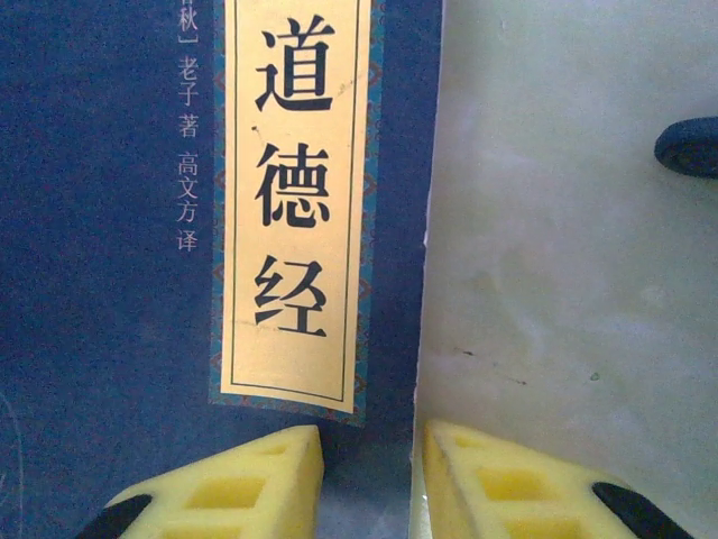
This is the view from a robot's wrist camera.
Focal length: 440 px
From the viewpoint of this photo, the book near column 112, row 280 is 10.1 centimeters away.
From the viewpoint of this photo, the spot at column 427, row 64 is 7.6 centimeters away.
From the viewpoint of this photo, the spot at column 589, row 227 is 7.9 centimeters away.
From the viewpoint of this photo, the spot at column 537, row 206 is 8.1 centimeters away.
